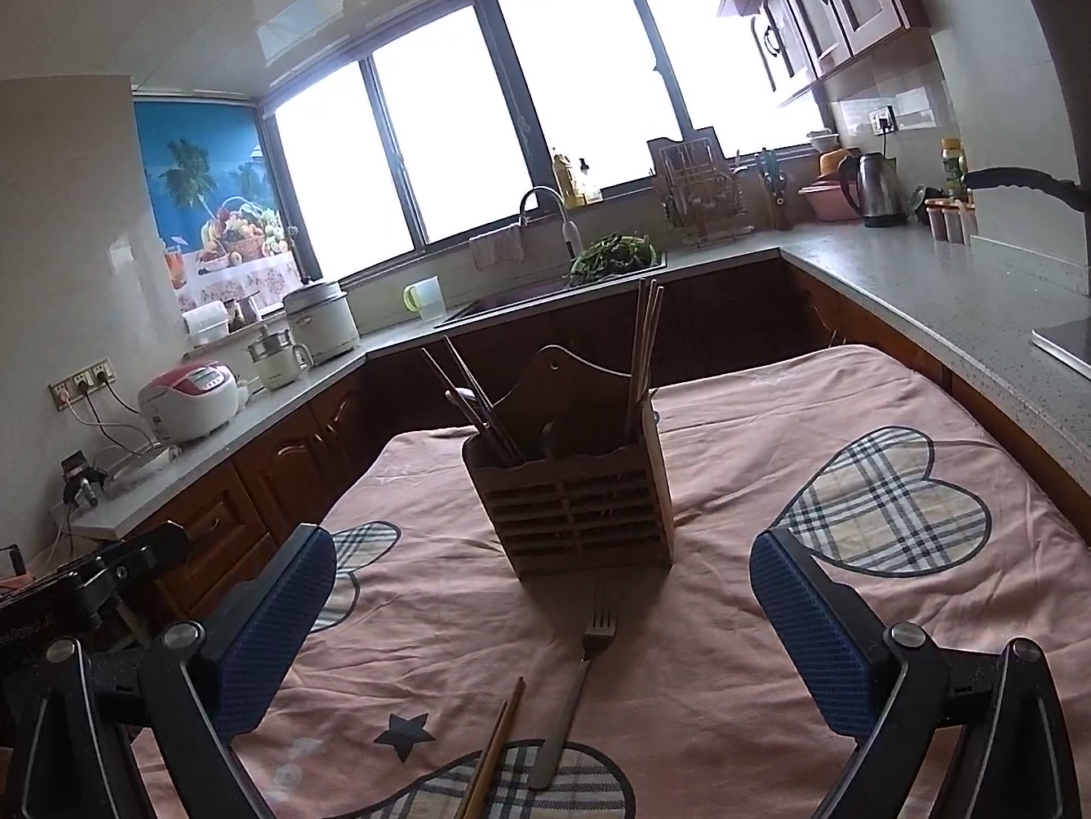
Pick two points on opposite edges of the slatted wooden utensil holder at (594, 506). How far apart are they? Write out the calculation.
Physical size: about 19.1 cm
Edge pixels: (555, 346), (574, 569)
Size in pixels = sqrt((574 - 555)^2 + (569 - 346)^2) = 224 px
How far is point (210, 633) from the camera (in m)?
0.065
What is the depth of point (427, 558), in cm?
48.9
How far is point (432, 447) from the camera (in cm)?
79.0
